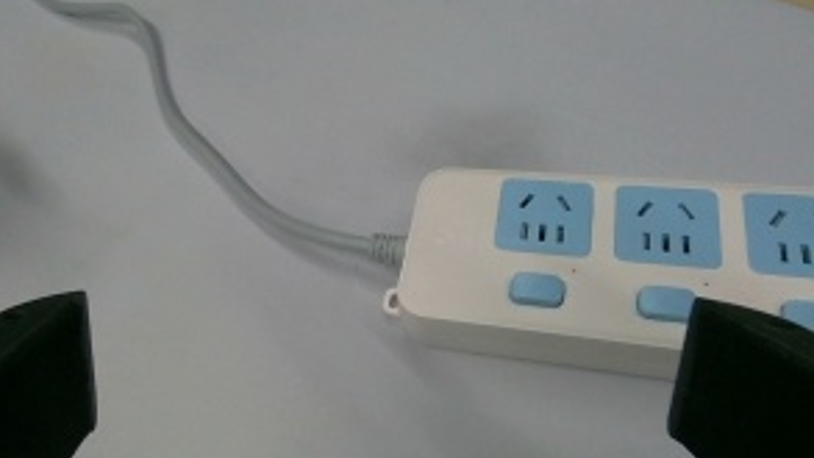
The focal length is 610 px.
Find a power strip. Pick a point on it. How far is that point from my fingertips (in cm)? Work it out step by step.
Where the fingertips would meet: pixel (366, 301), depth ≈ 11.2 cm
Power strip: pixel (559, 267), depth ≈ 21.7 cm
Forward = object depth - fingertip depth = 21.7 - 11.2 = 10.5 cm
Right of the fingertips ≈ 7.8 cm
Down from the fingertips ≈ -0.6 cm
Distance = √(forward² + right² + down²) = √(10.5² + 7.8² + (-0.6)²) = 13.1 cm
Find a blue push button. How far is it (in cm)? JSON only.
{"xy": [665, 301], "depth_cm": 20.1}
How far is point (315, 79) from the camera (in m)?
0.341
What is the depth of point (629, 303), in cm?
20.5
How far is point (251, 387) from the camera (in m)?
0.253
